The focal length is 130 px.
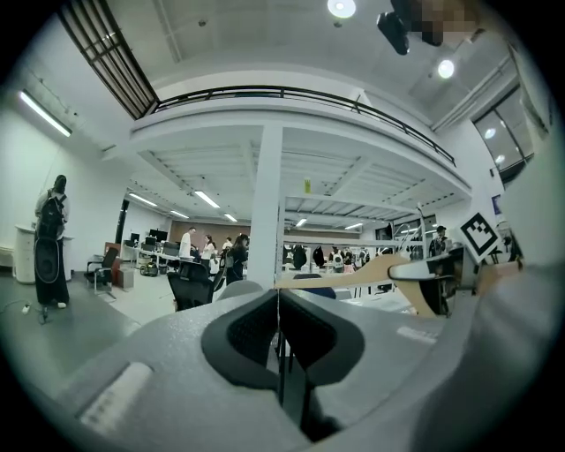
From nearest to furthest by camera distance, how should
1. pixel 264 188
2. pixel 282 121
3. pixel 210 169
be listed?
pixel 264 188
pixel 282 121
pixel 210 169

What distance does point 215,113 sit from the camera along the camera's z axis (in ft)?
4.277

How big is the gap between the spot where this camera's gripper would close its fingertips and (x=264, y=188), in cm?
110.4

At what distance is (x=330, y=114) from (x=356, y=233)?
3995 mm

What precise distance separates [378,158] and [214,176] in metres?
3.240

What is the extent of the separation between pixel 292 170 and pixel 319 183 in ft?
2.535

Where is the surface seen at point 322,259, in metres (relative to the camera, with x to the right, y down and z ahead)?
(0.577, 0.471, 1.736)

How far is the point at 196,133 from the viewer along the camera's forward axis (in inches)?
53.18

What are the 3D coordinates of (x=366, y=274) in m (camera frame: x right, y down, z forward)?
(0.150, 0.086, 0.200)

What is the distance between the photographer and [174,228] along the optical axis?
14.277 feet

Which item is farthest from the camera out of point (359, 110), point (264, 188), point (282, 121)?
point (359, 110)

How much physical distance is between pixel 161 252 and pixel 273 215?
4937 millimetres

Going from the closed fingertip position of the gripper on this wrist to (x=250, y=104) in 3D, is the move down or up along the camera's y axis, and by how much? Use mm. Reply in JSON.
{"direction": "up", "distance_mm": 1468}

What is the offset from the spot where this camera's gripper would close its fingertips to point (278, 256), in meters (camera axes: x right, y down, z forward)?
(-0.022, 0.218, 1.001)

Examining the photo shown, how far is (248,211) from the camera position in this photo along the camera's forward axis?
4.244 metres

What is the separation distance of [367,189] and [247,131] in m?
3.067

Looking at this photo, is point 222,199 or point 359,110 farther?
point 222,199

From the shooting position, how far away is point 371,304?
54.86 inches

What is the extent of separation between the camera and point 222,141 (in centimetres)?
180.1

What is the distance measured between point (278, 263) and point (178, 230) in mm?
5059

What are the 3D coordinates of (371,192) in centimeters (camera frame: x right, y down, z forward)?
(240.9, -86.3, 308.1)

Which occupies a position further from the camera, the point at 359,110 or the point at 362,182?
the point at 362,182

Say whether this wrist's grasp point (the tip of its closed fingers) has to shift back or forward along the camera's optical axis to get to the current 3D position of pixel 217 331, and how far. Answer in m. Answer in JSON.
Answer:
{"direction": "back", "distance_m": 0.061}

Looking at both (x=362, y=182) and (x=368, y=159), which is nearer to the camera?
(x=368, y=159)

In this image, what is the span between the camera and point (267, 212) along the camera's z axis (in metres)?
1.101

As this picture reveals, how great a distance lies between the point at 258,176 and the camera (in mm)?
1159

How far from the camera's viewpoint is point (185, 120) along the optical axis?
50.03 inches
